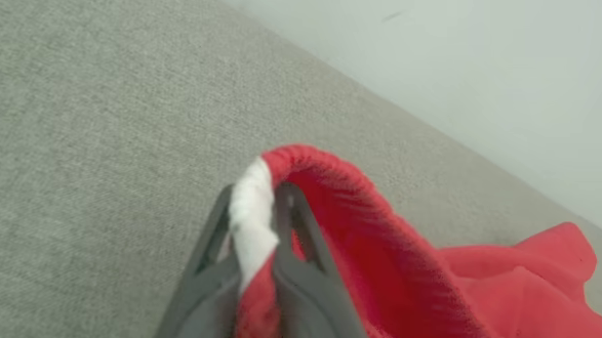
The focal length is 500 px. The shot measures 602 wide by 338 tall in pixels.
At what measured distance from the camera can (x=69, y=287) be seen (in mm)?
136

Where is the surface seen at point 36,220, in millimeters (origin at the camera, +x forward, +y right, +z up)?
(141, -78, -15)

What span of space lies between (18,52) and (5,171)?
0.055m

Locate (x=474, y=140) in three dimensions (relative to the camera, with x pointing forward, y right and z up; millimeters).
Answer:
(592, 197, 32)

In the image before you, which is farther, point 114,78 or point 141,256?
point 114,78

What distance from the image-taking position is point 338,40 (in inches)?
19.63

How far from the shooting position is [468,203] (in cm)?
34.8

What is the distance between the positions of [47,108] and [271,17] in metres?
0.339

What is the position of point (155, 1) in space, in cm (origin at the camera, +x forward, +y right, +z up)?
(25.9, -7.6, 8.8)

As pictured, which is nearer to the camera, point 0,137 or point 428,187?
point 0,137

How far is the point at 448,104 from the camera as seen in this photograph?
1.830 ft

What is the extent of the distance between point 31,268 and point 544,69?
1.733ft

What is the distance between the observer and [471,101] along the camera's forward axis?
55.7 cm

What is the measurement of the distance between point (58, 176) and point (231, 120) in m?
0.093

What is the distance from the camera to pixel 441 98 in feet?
1.810

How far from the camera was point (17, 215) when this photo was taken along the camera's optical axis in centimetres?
13.8

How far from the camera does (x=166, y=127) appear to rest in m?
0.199

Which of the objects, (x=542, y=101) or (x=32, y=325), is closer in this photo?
(x=32, y=325)

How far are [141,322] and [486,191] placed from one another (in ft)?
1.013

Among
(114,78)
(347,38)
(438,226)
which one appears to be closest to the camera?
(114,78)

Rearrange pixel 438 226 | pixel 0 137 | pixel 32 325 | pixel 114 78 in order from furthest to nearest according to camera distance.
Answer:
pixel 438 226
pixel 114 78
pixel 0 137
pixel 32 325

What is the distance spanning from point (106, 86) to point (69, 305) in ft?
0.303

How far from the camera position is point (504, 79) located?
1.766 feet
